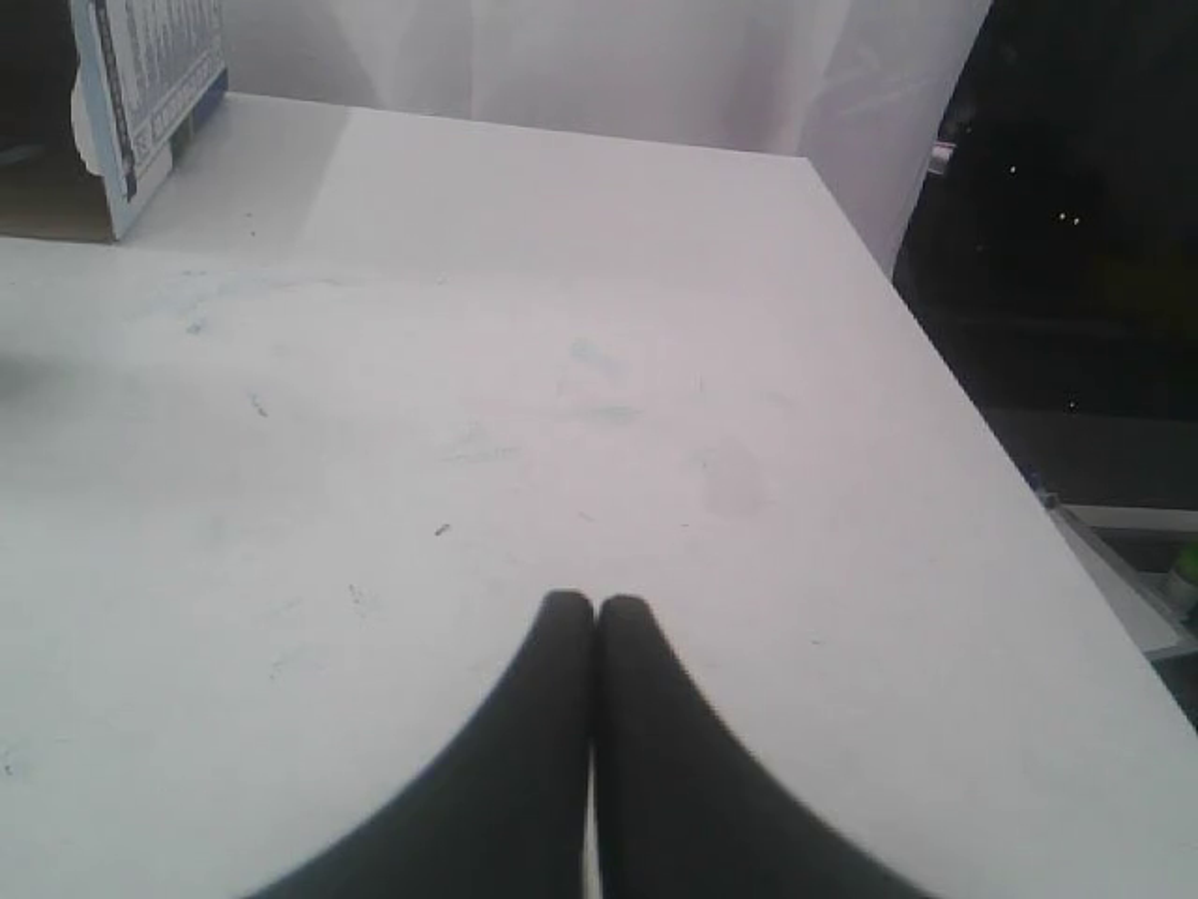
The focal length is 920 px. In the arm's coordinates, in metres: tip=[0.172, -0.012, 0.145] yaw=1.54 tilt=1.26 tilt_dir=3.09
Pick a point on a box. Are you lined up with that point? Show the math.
Box: at (143, 96)
Spot straight below the gripper: below the picture
Error right in the picture: about -0.207 m
Error up in the picture: about 0.363 m
Picture right, in the arm's axes = (cos(yaw), sin(yaw)) = (cos(1.54), sin(1.54)) = (0.031, 1.000)
Picture up, in the arm's axes = (-sin(yaw), cos(yaw)) = (-1.000, 0.031)
Move = error right * picture right + error up * picture up = -0.207 * (0.031, 1.000) + 0.363 * (-1.000, 0.031) = (-0.369, -0.196) m
Target = tip + move = (0.172, -0.012) + (-0.369, -0.196) = (-0.197, -0.208) m
Distance to move = sqrt((-0.369)^2 + (-0.196)^2) = 0.418 m
Lined up (within 0.02 m)? 0.418 >= 0.02, so no
